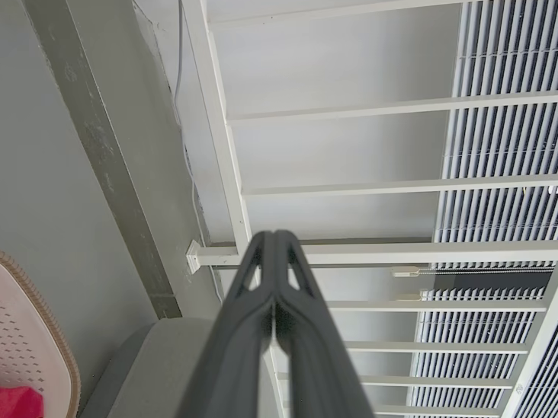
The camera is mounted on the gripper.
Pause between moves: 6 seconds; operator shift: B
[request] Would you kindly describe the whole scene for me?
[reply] A dark gripper reaches into the view from the bottom, in front of a white frame with several parallel bars. Slatted blinds run along the right side, and a plain grey surface fills much of the left. A pale perforated container with something bright pinkish-red inside sits at the lower left.
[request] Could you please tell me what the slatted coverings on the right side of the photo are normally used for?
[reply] They are normally used to control light and give privacy at a window.
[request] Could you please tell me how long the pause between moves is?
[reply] 6 seconds
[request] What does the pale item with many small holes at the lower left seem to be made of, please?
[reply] It seems to be plastic.
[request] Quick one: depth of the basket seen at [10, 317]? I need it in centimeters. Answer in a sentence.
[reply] The distance between the lens and the basket seen at [10, 317] is 40.3 centimeters.
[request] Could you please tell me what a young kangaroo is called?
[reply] A joey
